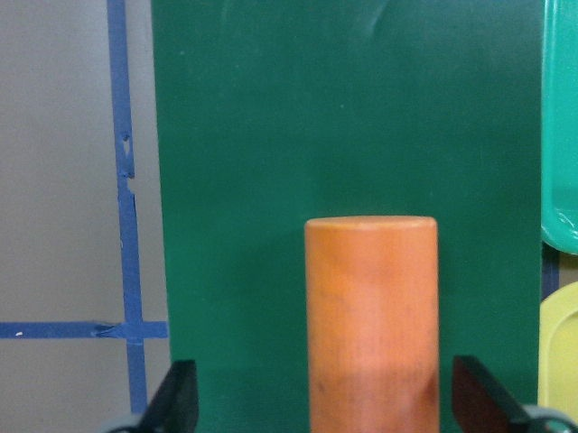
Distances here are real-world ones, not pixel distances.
Could you work out the distance between the point at (242, 329) and the point at (17, 337)? A rough figure will do.
16 cm.

how far away is the point at (17, 337) from the camera in this shot
A rough figure will do.
24 cm.

Let me know the depth of the point at (130, 185). A rough figure will do.
24 cm.

Would you say the point at (242, 329) or the point at (326, 355) is farther from the camera?
The point at (242, 329).

From this vantage point, how far off is the point at (565, 149)? A rough figure will do.
23 cm.

